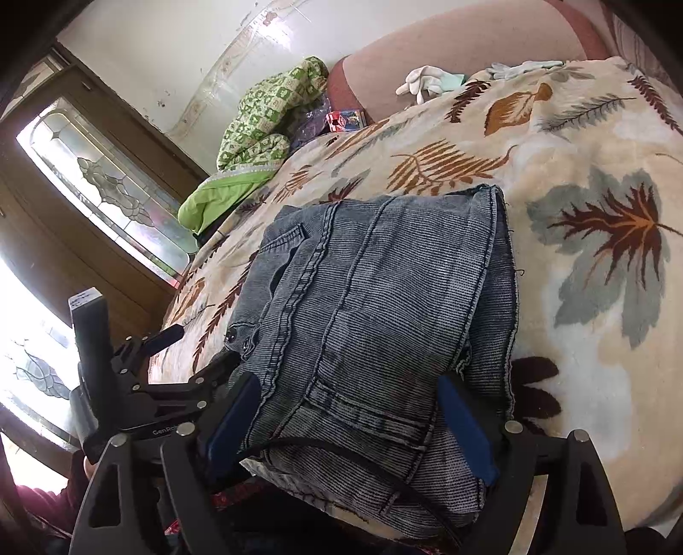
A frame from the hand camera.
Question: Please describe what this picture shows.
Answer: A black gripper with blue pads is positioned around a folded denim garment on a bed with a leaf-patterned cover, beside a brown door with decorative glass panels.

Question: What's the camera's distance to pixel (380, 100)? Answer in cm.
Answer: 50.9 cm

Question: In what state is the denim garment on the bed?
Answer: Folded

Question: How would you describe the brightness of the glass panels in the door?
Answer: Very bright and overexposed

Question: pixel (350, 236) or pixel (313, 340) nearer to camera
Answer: Pixel (313, 340)

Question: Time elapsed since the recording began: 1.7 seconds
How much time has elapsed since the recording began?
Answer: 1.7 seconds

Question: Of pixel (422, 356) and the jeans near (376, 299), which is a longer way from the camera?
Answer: The jeans near (376, 299)

